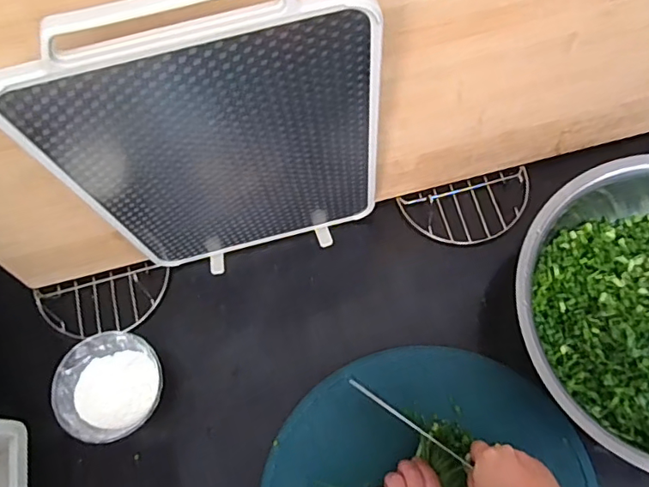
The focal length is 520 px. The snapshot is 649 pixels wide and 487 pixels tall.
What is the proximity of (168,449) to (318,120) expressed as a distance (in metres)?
0.413

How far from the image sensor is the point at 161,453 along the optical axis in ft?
1.949

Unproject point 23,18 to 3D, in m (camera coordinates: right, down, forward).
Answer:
(-0.226, -0.168, 0.407)

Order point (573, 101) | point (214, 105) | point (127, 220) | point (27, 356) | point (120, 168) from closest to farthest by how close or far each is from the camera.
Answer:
point (214, 105) → point (120, 168) → point (127, 220) → point (573, 101) → point (27, 356)

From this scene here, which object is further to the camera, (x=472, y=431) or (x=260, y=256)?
(x=260, y=256)

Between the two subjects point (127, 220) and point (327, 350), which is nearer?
point (127, 220)

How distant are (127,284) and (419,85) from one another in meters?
0.439

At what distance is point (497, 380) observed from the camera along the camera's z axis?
58.6 centimetres

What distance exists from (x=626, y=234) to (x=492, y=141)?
0.644 feet

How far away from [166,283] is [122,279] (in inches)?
2.45

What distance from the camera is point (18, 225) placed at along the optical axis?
580 millimetres

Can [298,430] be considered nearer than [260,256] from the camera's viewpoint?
Yes

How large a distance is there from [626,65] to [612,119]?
0.088m

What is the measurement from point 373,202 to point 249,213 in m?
0.153

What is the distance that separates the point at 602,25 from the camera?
1.735ft

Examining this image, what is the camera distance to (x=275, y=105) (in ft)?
1.442

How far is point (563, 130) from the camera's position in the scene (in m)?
0.651

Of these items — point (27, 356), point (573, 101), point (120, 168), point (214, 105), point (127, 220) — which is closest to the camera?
point (214, 105)

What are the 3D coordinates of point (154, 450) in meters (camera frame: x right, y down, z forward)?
(-0.198, 0.243, 0.595)

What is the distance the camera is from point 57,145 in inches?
16.51

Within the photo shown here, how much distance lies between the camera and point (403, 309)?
0.635 metres

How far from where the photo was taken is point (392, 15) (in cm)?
46.8

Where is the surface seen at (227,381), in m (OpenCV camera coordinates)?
(-0.117, 0.168, 0.618)
